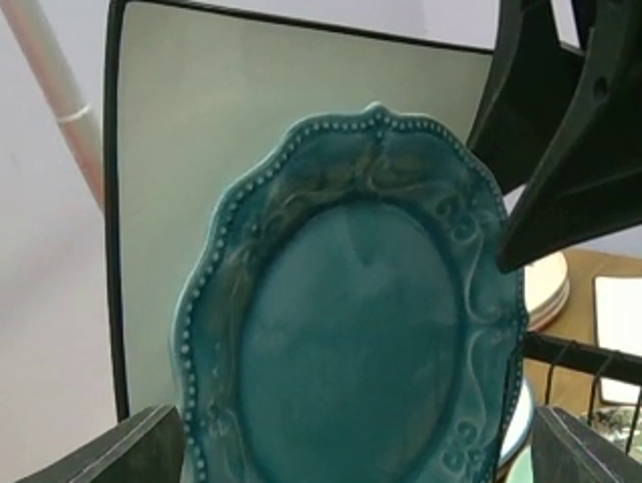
camera to pixel (97, 360) distance pls
Tell me briefly.
=> 73.4 cm or so.
Would pixel (257, 176) be more than 53 cm from the camera in this shot? Write 1 for yes and 0 for no.
=> 0
Between pixel (150, 292) and pixel (338, 273), what's the distance? Tell me briefly.
=> approx 8.0 cm
